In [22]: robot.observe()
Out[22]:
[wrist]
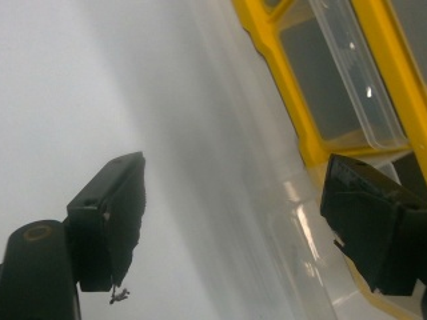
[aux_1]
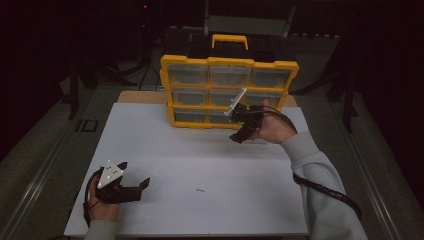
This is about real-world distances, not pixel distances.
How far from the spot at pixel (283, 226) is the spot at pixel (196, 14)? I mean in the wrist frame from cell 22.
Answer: About 0.20 meters
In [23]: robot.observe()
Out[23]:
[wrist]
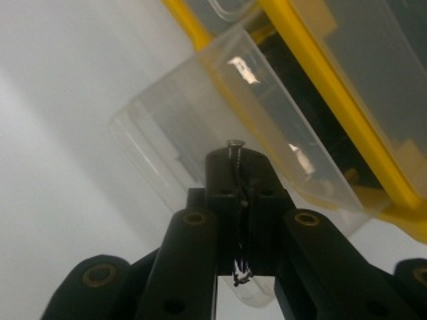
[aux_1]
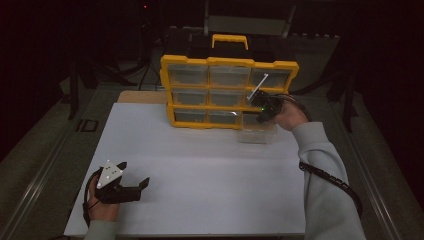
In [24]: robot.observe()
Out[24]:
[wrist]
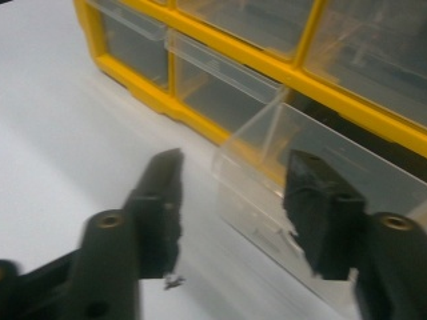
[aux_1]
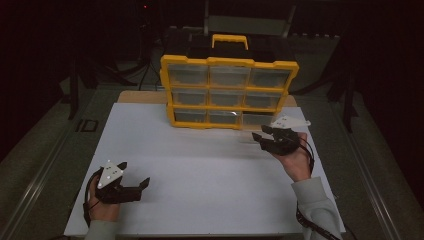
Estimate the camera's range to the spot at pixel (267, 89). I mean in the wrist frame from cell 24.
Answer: About 0.22 meters
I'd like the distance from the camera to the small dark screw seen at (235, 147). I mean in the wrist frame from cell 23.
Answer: About 0.12 meters
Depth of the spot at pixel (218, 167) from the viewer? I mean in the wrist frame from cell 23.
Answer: About 0.10 meters
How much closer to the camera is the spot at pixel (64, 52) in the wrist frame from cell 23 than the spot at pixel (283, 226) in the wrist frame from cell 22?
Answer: 0.04 meters
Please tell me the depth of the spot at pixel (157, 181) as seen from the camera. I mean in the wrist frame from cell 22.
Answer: About 0.24 meters
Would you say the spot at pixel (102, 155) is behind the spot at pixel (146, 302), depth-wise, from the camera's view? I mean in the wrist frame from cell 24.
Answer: Yes
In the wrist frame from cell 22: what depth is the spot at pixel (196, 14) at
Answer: About 0.25 meters
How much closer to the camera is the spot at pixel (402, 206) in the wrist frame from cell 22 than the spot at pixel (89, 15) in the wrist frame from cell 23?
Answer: 0.15 meters
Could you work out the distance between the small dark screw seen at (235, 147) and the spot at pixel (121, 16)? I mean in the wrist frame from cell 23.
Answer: About 0.17 meters
